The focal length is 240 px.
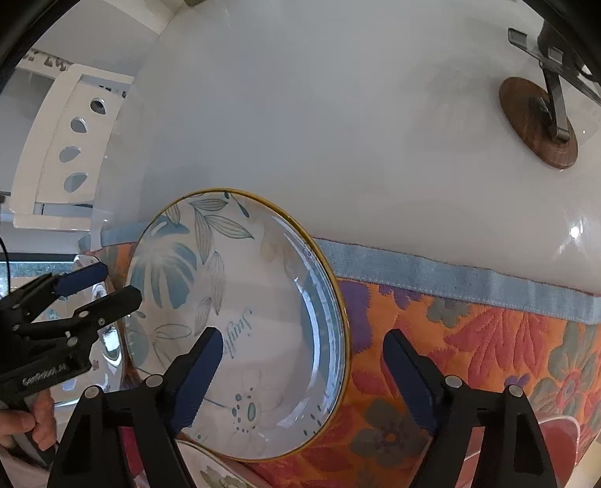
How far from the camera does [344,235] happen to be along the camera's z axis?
0.468 ft

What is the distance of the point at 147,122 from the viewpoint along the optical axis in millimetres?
239

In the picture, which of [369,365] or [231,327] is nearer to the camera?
[369,365]

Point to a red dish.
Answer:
(559, 440)

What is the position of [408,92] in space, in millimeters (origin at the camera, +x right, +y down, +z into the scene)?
(80, -115, 139)

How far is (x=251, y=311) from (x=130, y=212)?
192 mm

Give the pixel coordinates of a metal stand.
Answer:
(540, 123)

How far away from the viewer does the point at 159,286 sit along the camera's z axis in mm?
182

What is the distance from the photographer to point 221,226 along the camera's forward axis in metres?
0.161

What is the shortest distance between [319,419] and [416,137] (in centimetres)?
19.0

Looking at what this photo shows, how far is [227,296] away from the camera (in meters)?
0.161

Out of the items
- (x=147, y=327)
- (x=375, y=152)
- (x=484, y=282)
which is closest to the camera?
(x=484, y=282)

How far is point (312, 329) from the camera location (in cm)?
13.8

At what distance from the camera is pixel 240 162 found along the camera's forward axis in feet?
0.571

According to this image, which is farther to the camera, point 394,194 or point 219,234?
point 219,234

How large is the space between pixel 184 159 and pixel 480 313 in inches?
10.36

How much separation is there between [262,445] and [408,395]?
4.74 inches

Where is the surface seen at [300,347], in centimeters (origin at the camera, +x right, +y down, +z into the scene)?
(0.0, 6.5, 14.0)

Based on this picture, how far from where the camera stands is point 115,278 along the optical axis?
0.700 ft
